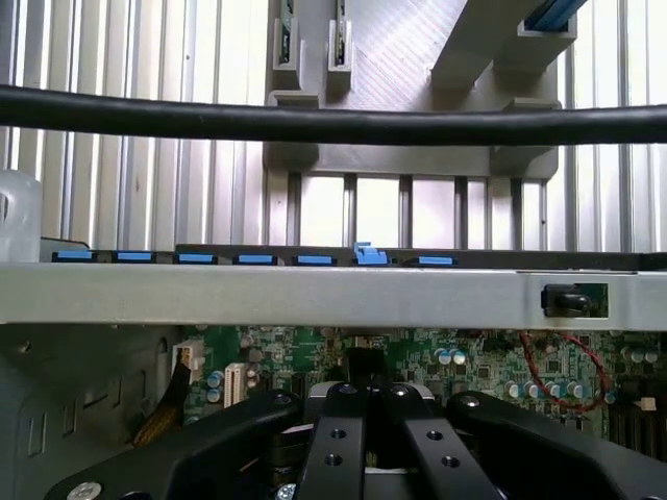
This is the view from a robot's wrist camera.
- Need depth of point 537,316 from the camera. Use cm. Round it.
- 12 centimetres.
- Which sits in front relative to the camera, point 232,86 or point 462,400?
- Point 462,400.
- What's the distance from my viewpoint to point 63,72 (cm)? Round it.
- 29 centimetres.
